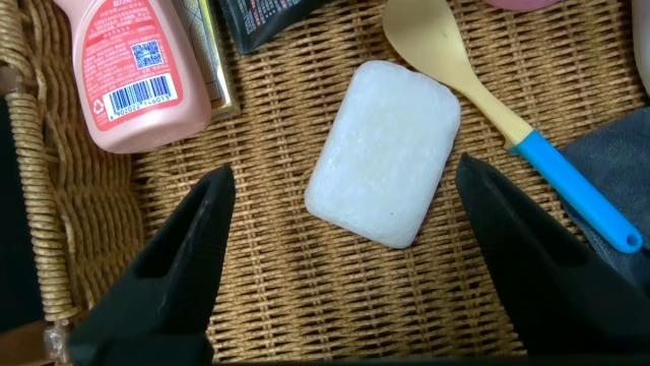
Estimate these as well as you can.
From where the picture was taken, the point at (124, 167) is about 0.179 m away.
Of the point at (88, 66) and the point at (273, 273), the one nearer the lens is the point at (88, 66).
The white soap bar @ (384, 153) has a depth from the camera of 0.157 m.
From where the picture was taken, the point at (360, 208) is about 0.157 m away.
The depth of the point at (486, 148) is 0.185 m.
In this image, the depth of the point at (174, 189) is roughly 0.189 m.
